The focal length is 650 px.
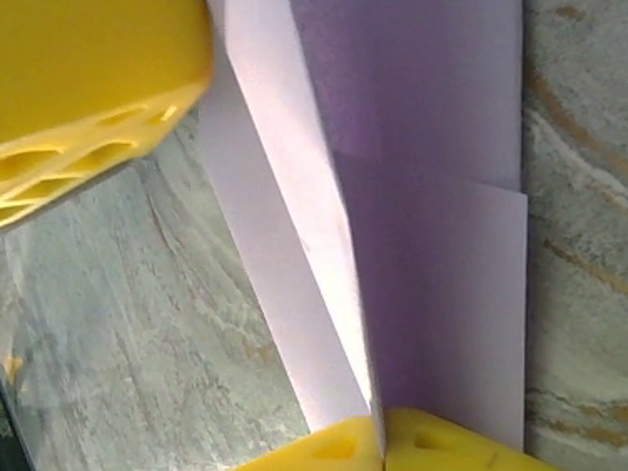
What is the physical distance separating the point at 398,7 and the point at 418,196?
2.6 centimetres

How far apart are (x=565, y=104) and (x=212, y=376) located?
0.381 ft

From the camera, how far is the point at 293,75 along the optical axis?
0.349ft

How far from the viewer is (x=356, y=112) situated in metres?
0.10

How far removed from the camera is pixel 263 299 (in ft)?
0.45

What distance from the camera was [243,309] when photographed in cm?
14.7

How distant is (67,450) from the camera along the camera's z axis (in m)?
0.30

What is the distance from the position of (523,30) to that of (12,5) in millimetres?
61

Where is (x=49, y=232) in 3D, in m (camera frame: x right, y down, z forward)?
(-0.118, -0.002, 0.304)

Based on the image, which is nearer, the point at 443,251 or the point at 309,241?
the point at 443,251

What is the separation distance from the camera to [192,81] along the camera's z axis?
90 mm

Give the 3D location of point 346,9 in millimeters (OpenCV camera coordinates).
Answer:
(5, -33, 93)

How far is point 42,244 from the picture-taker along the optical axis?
31.9 centimetres

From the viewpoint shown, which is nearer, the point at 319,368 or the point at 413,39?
the point at 413,39

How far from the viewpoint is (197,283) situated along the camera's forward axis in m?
0.17

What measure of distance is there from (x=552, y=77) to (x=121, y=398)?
19.5cm

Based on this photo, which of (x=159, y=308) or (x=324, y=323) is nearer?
(x=324, y=323)
